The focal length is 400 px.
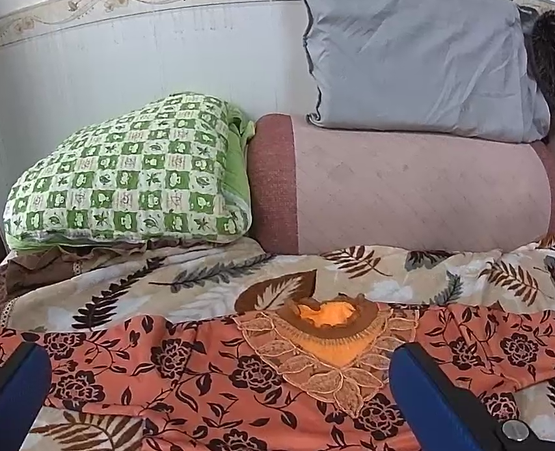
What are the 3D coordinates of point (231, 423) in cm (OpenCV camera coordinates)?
(-4.8, 23.8, 43.6)

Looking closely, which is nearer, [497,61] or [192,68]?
[497,61]

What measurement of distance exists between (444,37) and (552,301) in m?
0.620

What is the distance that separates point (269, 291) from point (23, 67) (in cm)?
96.1

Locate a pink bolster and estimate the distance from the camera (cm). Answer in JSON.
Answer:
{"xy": [407, 187], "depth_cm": 80.7}

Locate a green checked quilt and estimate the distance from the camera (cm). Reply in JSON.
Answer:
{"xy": [135, 172], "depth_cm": 72.2}

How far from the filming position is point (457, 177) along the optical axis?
0.813m

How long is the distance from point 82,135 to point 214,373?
64.3cm

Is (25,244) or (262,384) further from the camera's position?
(25,244)

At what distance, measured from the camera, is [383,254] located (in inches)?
31.51

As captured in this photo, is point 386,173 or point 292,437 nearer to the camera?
point 292,437

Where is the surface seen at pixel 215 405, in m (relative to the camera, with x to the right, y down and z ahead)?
(-0.073, 0.225, 0.459)

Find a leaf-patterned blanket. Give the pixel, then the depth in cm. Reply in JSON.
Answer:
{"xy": [153, 284], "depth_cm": 66.6}

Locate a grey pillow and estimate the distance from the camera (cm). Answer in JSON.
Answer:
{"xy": [421, 62], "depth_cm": 82.9}

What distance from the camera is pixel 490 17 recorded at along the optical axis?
2.615 ft

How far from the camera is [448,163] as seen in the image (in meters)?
0.824

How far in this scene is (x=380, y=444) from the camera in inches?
16.19

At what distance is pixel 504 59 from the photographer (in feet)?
2.683

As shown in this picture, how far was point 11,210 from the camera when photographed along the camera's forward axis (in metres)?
0.701

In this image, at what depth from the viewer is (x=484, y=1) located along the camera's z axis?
0.791 m

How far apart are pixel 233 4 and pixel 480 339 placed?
2.972ft
